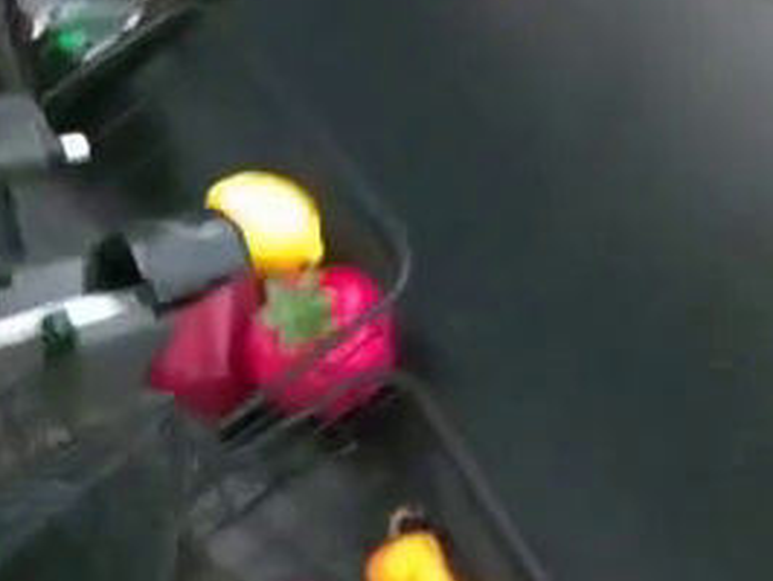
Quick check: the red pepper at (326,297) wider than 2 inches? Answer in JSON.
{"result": true}
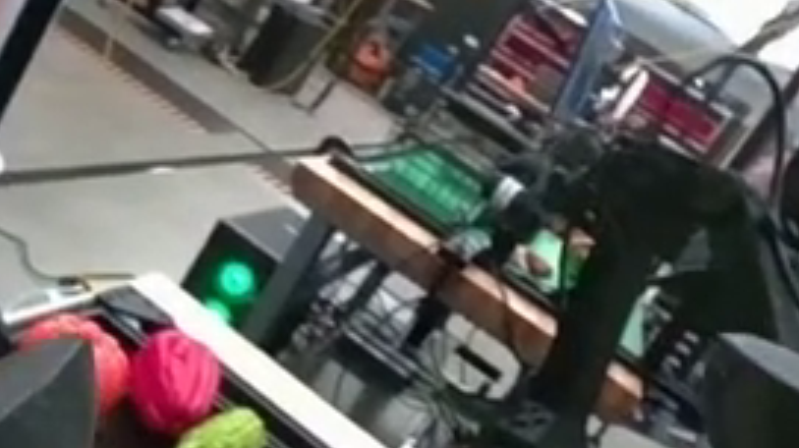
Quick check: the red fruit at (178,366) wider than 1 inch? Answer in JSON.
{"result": true}
